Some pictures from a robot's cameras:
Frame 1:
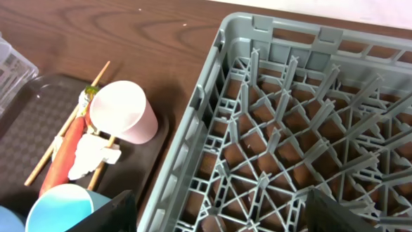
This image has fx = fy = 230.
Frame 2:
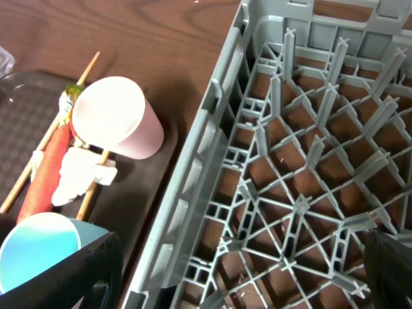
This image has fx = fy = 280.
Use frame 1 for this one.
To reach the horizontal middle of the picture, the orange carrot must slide right.
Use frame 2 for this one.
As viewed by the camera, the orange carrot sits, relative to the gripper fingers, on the left.
